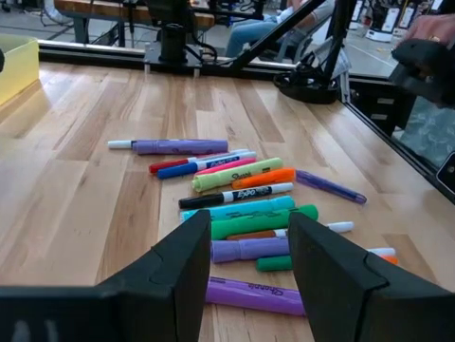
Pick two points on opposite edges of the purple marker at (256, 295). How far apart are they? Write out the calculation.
Real size: about 1.8 cm
Edge pixels: (254, 309), (258, 284)
Size in pixels = sqrt((258 - 254)^2 + (309 - 284)^2) = 25 px
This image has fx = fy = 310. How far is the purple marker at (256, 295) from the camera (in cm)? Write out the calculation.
Depth = focal length * real size / size in pixels = 310 * 1.8 / 25 = 22.3 cm
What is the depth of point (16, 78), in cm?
50.1
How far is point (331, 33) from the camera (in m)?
0.677
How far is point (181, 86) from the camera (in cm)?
63.5
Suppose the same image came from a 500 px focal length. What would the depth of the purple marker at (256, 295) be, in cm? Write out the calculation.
Depth = focal length * real size / size in pixels = 500 * 1.8 / 25 = 36.0 cm
